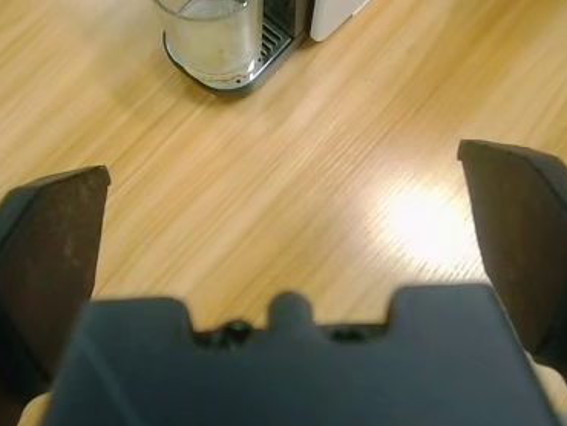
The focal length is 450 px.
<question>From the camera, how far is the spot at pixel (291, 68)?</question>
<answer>Maybe 368 millimetres.</answer>
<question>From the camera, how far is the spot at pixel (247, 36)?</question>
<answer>Maybe 290 millimetres.</answer>
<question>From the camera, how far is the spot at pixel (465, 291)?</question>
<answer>Maybe 58 millimetres.</answer>
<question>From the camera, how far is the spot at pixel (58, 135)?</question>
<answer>Maybe 347 millimetres.</answer>
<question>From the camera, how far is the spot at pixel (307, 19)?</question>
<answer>Maybe 336 millimetres.</answer>
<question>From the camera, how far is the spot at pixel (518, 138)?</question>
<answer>Maybe 365 millimetres.</answer>
